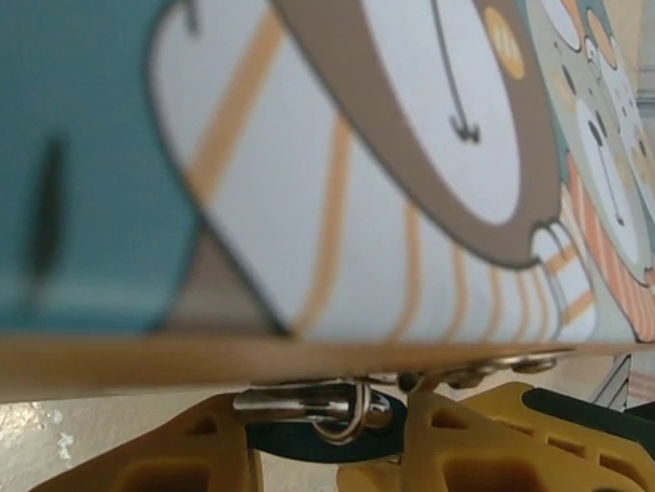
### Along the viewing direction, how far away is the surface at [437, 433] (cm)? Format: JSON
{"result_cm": 7.8}

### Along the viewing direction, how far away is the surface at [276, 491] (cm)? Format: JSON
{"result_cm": 20.8}

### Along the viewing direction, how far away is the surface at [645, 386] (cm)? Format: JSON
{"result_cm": 63.0}

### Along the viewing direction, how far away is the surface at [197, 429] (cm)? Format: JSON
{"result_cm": 8.2}

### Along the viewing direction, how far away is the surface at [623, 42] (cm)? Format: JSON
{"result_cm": 45.0}

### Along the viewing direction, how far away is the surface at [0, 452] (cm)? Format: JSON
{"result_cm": 13.0}

